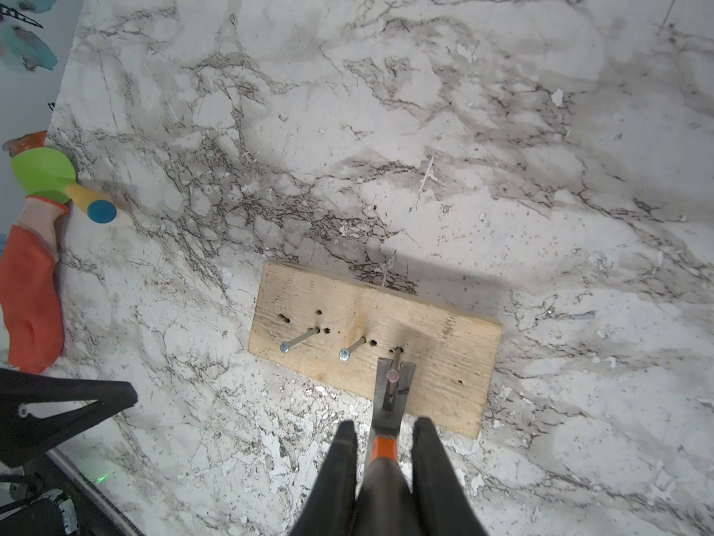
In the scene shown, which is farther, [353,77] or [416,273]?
[353,77]

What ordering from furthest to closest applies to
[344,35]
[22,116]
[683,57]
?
1. [22,116]
2. [344,35]
3. [683,57]

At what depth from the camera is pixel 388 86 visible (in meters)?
0.274

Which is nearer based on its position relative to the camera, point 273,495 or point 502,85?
point 502,85

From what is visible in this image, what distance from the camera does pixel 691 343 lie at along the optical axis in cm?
19.5

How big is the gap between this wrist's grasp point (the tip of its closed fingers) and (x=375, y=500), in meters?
0.030

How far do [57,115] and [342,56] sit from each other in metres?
0.417

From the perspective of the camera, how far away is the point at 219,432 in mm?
334

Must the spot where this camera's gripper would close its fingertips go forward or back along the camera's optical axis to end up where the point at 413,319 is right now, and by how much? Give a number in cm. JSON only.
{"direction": "forward", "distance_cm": 12.8}

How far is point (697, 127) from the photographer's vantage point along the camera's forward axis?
0.641 ft

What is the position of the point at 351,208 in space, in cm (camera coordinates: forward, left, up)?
(28.4, 0.4, 5.3)

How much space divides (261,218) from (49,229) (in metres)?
0.306

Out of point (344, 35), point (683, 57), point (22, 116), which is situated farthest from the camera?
point (22, 116)

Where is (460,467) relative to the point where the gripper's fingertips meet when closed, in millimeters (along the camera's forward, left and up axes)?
(152, -80, -106)

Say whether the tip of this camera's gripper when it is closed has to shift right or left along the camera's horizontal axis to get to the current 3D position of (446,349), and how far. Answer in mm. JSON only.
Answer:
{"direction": "right", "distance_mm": 58}

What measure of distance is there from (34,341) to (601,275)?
62.5 centimetres

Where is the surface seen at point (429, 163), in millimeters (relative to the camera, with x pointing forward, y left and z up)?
(260, -65, 86)

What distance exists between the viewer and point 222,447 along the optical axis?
1.090 feet

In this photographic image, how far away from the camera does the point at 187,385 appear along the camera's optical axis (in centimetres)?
35.0

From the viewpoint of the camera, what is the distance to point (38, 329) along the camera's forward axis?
40.4cm

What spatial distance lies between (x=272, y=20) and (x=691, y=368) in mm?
463

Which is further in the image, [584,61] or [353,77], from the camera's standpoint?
[353,77]

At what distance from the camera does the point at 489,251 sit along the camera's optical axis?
0.794ft

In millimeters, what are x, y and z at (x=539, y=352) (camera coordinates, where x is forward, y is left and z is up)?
(228, -145, -62)

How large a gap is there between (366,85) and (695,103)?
0.252m

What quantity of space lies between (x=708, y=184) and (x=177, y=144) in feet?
1.603

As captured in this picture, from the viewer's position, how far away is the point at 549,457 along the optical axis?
225 millimetres
